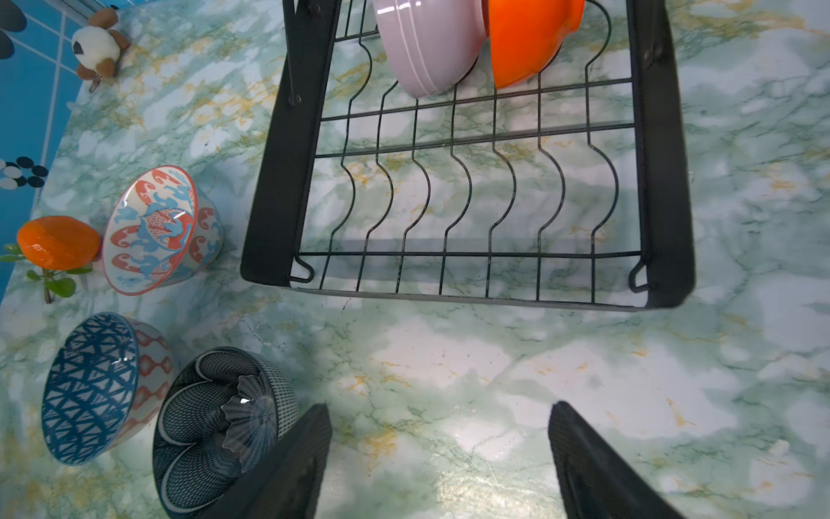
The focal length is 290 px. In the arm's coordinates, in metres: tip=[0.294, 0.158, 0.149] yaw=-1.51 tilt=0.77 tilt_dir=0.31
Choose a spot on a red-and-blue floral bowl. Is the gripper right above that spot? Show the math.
Red-and-blue floral bowl: at (152, 229)
Where the gripper would land: (474, 375)
Gap right in the picture ~ -0.350 m
Gap up in the picture ~ 0.131 m
Picture right, in the arm's axes = (cos(yaw), sin(yaw)) = (cos(-1.51), sin(-1.51)) = (0.061, -0.998)
Picture up, in the arm's axes = (-sin(yaw), cos(yaw)) = (0.998, 0.061)
Move = gap right * picture right + gap up * picture up = -0.350 * (0.061, -0.998) + 0.131 * (0.998, 0.061) = (0.109, 0.357) m
New position = tip + move = (0.294, 0.158) + (0.109, 0.357) = (0.403, 0.515) m
Distance to move = sqrt(0.109**2 + 0.357**2) = 0.373 m
Lined up (within 0.02 m)? 0.373 >= 0.02, so no
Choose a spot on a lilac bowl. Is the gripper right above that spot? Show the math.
Lilac bowl: at (431, 44)
Where the gripper would land: (474, 375)
Gap right in the picture ~ -0.014 m
Gap up in the picture ~ 0.208 m
Picture right, in the arm's axes = (cos(yaw), sin(yaw)) = (cos(-1.51), sin(-1.51)) = (0.061, -0.998)
Picture up, in the arm's axes = (-sin(yaw), cos(yaw)) = (0.998, 0.061)
Move = gap right * picture right + gap up * picture up = -0.014 * (0.061, -0.998) + 0.208 * (0.998, 0.061) = (0.207, 0.027) m
New position = tip + move = (0.294, 0.158) + (0.207, 0.027) = (0.501, 0.185) m
Distance to move = sqrt(0.207**2 + 0.027**2) = 0.209 m
Lined up (within 0.02 m)? 0.209 >= 0.02, so no
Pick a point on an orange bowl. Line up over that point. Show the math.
Orange bowl: at (530, 36)
Where the gripper would land: (474, 375)
Gap right in the picture ~ 0.051 m
Gap up in the picture ~ 0.204 m
Picture right, in the arm's axes = (cos(yaw), sin(yaw)) = (cos(-1.51), sin(-1.51)) = (0.061, -0.998)
Picture up, in the arm's axes = (-sin(yaw), cos(yaw)) = (0.998, 0.061)
Move = gap right * picture right + gap up * picture up = 0.051 * (0.061, -0.998) + 0.204 * (0.998, 0.061) = (0.207, -0.038) m
New position = tip + move = (0.294, 0.158) + (0.207, -0.038) = (0.501, 0.120) m
Distance to move = sqrt(0.207**2 + (-0.038)**2) = 0.210 m
Already lined up (within 0.02 m)? 0.210 >= 0.02, so no
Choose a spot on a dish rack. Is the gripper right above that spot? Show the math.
Dish rack: at (288, 180)
Where the gripper would land: (474, 375)
Gap right in the picture ~ -0.154 m
Gap up in the picture ~ 0.150 m
Picture right, in the arm's axes = (cos(yaw), sin(yaw)) = (cos(-1.51), sin(-1.51)) = (0.061, -0.998)
Picture up, in the arm's axes = (-sin(yaw), cos(yaw)) = (0.998, 0.061)
Move = gap right * picture right + gap up * picture up = -0.154 * (0.061, -0.998) + 0.150 * (0.998, 0.061) = (0.140, 0.163) m
New position = tip + move = (0.294, 0.158) + (0.140, 0.163) = (0.434, 0.321) m
Distance to move = sqrt(0.140**2 + 0.163**2) = 0.215 m
Lined up (within 0.02 m)? 0.215 >= 0.02, so no
